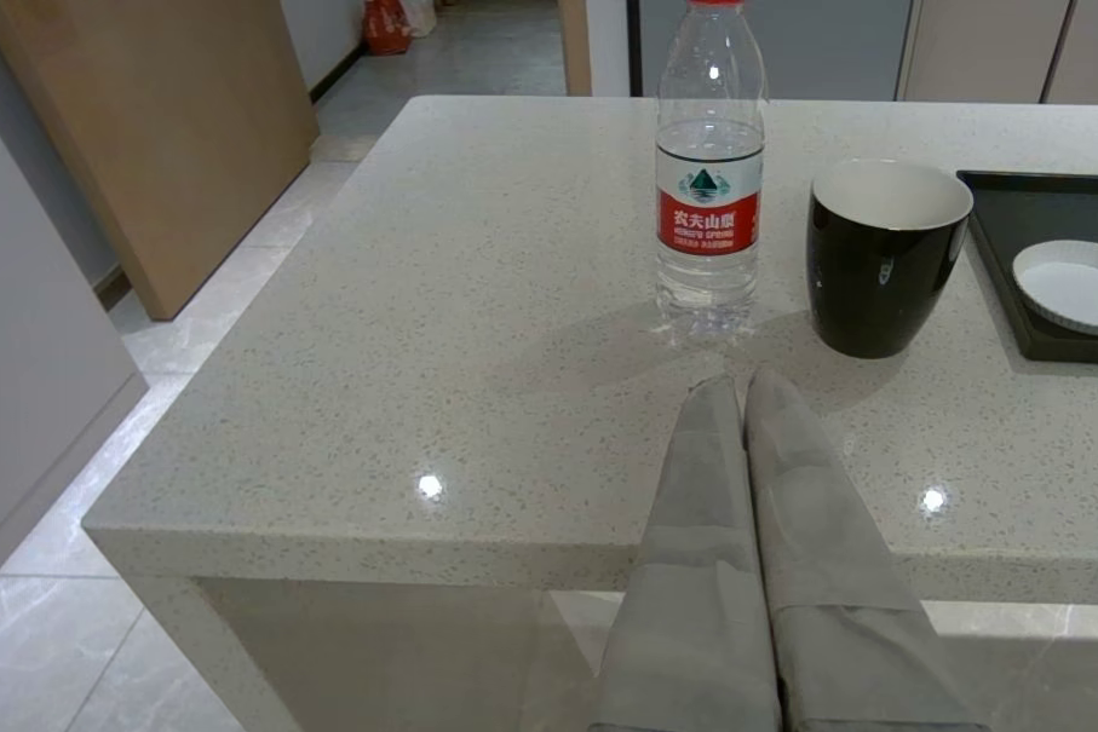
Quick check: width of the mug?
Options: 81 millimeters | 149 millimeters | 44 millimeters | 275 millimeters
81 millimeters
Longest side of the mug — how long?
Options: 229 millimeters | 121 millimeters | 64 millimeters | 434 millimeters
121 millimeters
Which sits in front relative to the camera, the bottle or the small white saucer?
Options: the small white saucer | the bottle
the bottle
